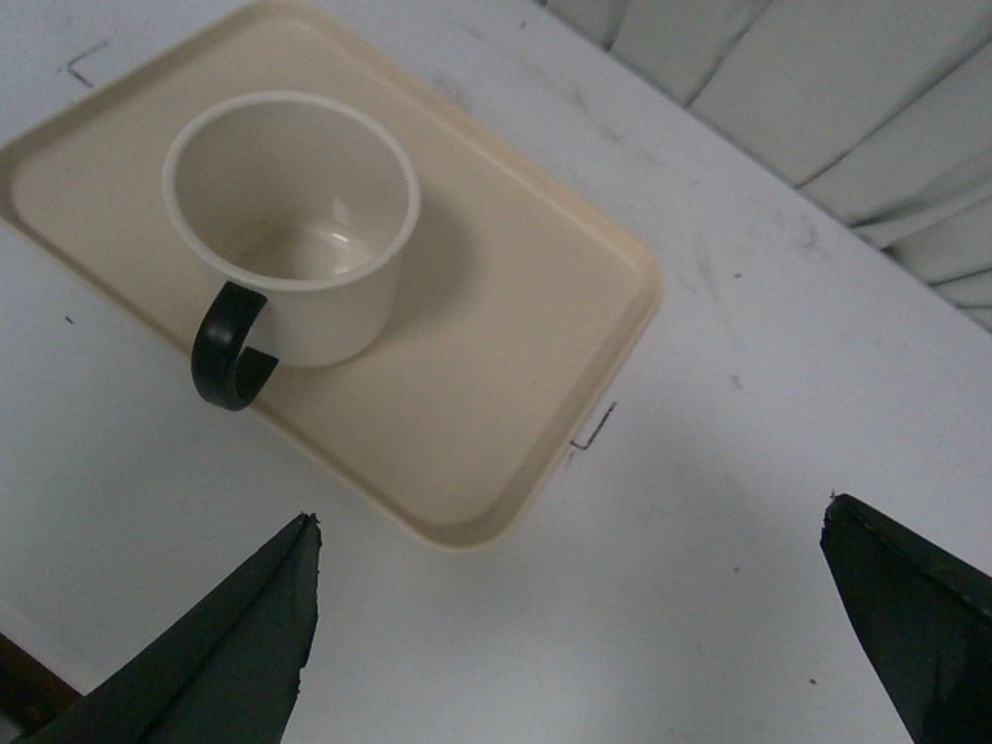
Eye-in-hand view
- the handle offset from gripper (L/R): 4.3 inches left
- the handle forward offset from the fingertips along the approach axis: 5.0 inches
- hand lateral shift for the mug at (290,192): 4.4 inches left
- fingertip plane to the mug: 9.2 inches
